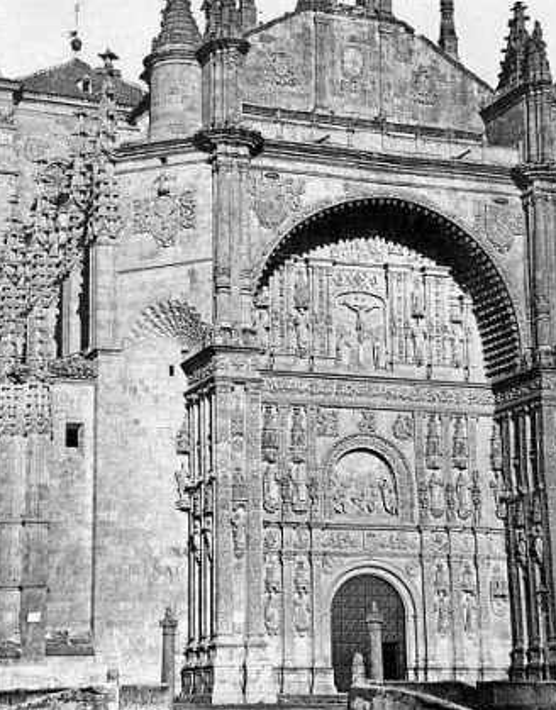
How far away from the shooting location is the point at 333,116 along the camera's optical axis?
1408 inches

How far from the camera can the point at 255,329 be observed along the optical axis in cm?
3312

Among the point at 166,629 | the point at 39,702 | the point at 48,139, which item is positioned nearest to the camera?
the point at 39,702

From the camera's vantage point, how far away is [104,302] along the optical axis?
33.4 meters

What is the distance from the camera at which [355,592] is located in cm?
3502

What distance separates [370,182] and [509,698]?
1266 centimetres

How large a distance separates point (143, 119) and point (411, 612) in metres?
12.4

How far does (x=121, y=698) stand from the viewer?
91.0 feet

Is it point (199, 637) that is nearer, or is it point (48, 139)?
point (199, 637)

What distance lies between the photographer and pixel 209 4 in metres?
35.5

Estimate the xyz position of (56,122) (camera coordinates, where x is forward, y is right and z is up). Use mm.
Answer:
(50202, -6916, 7260)

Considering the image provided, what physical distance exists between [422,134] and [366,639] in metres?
11.4

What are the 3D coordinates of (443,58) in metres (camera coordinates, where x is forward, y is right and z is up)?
(38.00, 3.90, 6.99)

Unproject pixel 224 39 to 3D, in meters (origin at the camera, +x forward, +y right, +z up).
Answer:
(34.36, -1.14, 6.74)

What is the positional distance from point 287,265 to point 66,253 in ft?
16.0

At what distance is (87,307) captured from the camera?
34.7 metres

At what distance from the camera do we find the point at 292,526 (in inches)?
1355

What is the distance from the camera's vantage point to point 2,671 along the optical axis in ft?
103

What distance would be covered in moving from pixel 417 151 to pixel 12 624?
13.8 metres

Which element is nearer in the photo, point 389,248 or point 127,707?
point 127,707

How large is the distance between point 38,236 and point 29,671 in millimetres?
10207

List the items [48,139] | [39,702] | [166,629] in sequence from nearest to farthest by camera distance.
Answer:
[39,702], [166,629], [48,139]

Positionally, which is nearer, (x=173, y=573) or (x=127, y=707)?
(x=127, y=707)
